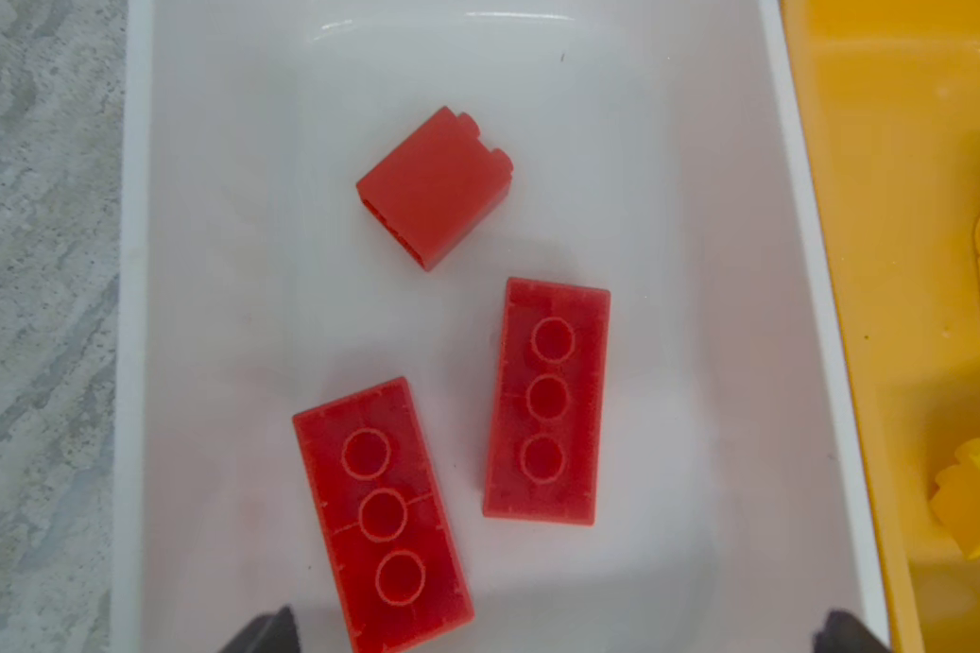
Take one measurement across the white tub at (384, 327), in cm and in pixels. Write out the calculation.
Real size ~ 16.3 cm
Opposite edges: (120, 323), (838, 335)
Size in the image = sqrt((838 - 120)**2 + (335 - 323)**2) = 718 px
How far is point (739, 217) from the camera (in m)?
0.189
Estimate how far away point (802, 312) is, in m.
0.162
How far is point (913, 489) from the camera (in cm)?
21.9
